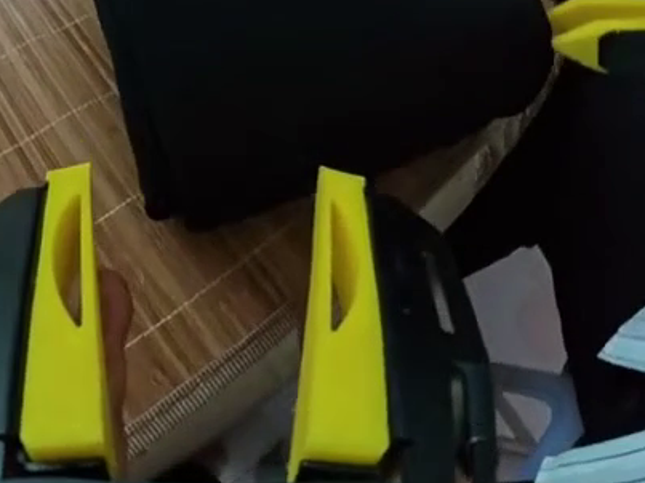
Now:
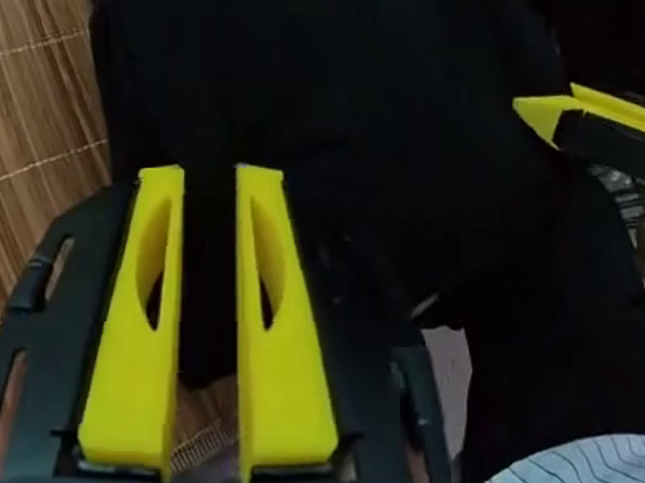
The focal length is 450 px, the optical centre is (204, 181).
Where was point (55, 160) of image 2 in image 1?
[88, 106]
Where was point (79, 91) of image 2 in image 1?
[97, 54]
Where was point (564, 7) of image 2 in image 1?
out of view
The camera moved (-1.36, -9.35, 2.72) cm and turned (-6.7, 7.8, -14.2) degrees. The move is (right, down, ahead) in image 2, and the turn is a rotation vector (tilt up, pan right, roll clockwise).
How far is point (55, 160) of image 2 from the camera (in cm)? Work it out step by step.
In image 1: (88, 106)
Lens distortion: small
Corrected for the turn = (88, 106) rotated by (6.7, -7.8, 14.2) degrees = (47, 10)
Disparity in y = 10 - 160 = -150 px
Pixels from centre = 10 - 181 = -171 px
Depth = (focal length · move down - pixels from centre · move ahead) / disparity = (450 · (-9.35) - (-171) · 2.72) / (-150) = (-4207.5 - (-465.12)) / (-150) = -3742.38 / (-150) = 24.9 cm
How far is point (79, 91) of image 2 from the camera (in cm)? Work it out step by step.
In image 1: (97, 54)
Lens distortion: small
Corrected for the turn = (97, 54) rotated by (6.7, -7.8, 14.2) degrees = (69, -44)
Disparity in y = -44 - 91 = -135 px
Pixels from centre = -44 - 181 = -225 px
Depth = (focal length · move down - pixels from centre · move ahead) / disparity = (450 · (-9.35) - (-225) · 2.72) / (-135) = (-4207.5 - (-612)) / (-135) = -3595.5 / (-135) = 26.6 cm
